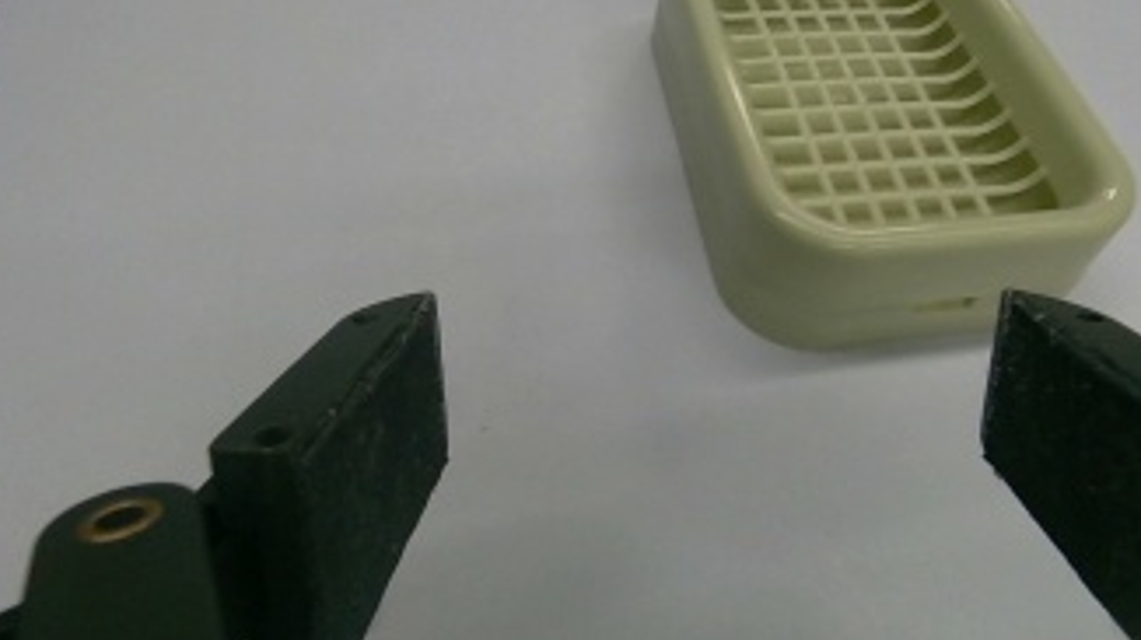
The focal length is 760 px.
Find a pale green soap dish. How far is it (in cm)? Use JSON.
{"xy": [908, 169], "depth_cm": 17.9}
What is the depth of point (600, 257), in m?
0.18
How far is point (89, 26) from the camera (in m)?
0.21
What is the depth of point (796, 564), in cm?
14.0
